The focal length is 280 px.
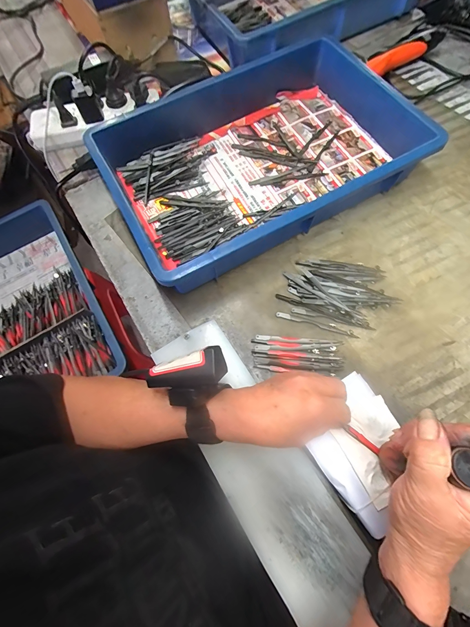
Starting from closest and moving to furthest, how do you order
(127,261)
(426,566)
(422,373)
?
(426,566), (422,373), (127,261)

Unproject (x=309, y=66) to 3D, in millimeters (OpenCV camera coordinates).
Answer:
(130, -431, 496)

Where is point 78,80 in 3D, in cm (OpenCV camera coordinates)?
(-24.0, -35.8, 43.6)

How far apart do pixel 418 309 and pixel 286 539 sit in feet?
1.037

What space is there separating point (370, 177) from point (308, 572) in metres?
0.443

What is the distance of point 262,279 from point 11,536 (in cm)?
33.9

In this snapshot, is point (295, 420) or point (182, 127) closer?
point (295, 420)

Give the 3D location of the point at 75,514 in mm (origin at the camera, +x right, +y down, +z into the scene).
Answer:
(-103, 130, 184)

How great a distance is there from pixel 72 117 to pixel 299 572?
690 mm

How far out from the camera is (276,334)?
372 mm

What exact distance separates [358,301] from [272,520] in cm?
27.1

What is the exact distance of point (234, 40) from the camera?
48.4cm

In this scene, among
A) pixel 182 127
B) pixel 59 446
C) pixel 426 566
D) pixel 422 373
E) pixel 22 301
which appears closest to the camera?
pixel 426 566

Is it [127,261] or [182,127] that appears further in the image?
[182,127]

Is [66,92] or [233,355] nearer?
[233,355]

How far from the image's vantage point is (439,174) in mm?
449

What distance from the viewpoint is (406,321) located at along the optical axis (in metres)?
0.374

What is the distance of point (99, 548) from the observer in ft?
0.581

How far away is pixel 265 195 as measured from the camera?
443 millimetres

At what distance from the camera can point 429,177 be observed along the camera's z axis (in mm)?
447

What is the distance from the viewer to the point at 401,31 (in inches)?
22.45

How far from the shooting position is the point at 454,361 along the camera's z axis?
350 mm

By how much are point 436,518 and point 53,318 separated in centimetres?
62.3
